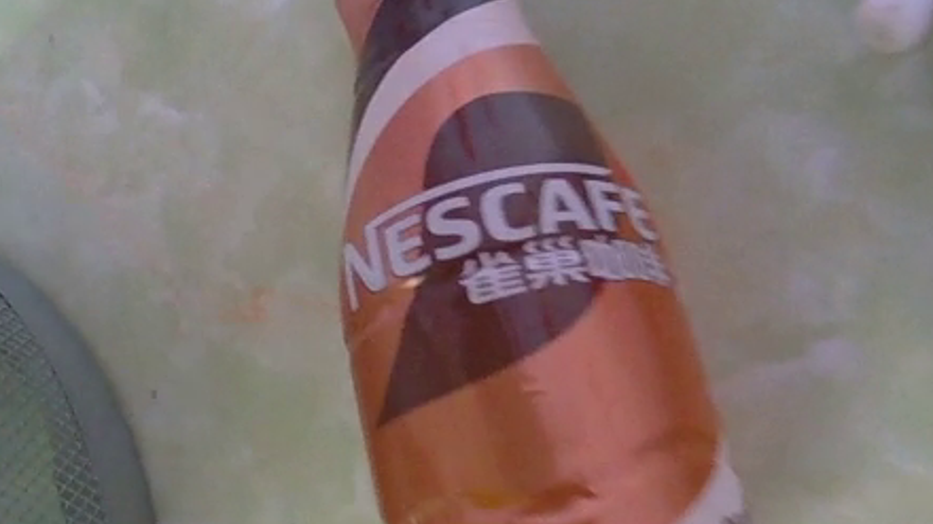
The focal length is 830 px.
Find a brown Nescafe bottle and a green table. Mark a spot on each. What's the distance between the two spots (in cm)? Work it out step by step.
Brown Nescafe bottle: pixel (533, 361), depth ~ 11.5 cm
Green table: pixel (100, 83), depth ~ 21.8 cm
Offset in the image plane ~ 12.5 cm
Depth offset = 21.8 - 11.5 = 10.3 cm
Distance = sqrt(offset in the image plane**2 + depth offset**2) = sqrt(12.5**2 + 10.3**2) = 16.2 cm
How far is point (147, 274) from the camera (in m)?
0.208
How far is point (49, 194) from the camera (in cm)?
22.0
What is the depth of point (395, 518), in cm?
12.4
